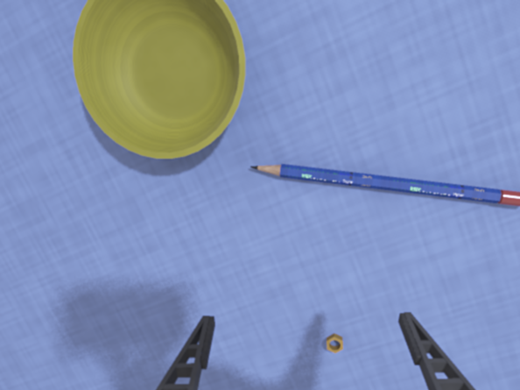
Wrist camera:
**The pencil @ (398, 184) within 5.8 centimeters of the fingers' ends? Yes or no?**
No.

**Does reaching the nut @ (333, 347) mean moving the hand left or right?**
Right.

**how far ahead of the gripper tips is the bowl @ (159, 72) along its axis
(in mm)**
109 millimeters.

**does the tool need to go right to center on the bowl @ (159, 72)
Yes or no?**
No.

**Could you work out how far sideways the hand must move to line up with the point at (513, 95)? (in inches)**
4.2 inches to the right.

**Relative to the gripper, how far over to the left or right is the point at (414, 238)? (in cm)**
6.4 centimeters to the right.

